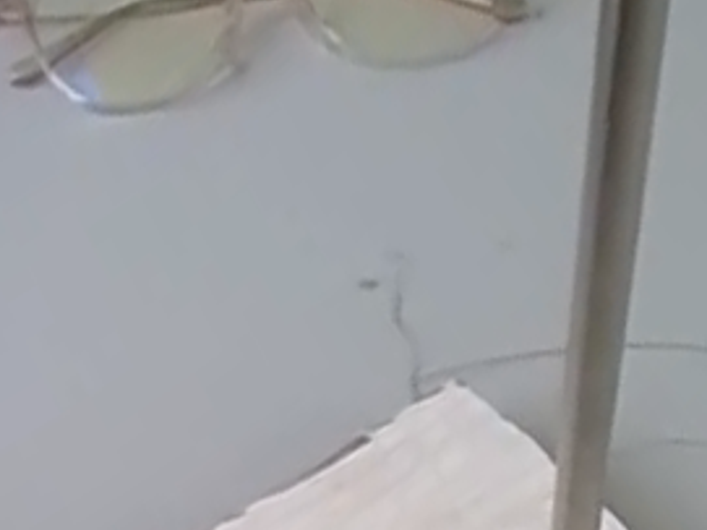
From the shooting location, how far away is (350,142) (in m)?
0.379

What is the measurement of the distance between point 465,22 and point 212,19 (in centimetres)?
6.3

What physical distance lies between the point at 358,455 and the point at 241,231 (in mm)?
155

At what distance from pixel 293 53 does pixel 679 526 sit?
162 mm

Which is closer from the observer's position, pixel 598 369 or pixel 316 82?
pixel 598 369

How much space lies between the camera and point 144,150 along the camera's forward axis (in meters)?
0.363

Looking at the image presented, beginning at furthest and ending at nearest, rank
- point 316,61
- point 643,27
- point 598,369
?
point 316,61 > point 598,369 > point 643,27

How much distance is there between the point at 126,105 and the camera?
348 mm

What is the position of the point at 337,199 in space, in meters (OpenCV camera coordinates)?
(-0.004, -0.018, 0.397)

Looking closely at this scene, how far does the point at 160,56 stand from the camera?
36.2cm

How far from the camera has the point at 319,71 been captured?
36.0 cm

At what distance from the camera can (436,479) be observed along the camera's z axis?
246 mm

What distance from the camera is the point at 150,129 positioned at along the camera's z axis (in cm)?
35.5

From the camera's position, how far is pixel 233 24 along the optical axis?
0.363 m

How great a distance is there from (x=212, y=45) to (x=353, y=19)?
36 millimetres

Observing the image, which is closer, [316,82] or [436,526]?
[436,526]

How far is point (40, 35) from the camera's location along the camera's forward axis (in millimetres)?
359

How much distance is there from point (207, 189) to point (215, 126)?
0.079ft

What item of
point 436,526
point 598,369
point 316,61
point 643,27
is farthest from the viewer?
point 316,61

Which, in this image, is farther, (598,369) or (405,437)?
(405,437)

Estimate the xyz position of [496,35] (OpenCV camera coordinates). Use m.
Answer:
(0.036, -0.058, 0.366)

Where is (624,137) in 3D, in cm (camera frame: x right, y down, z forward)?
(2.5, -1.2, 13.6)
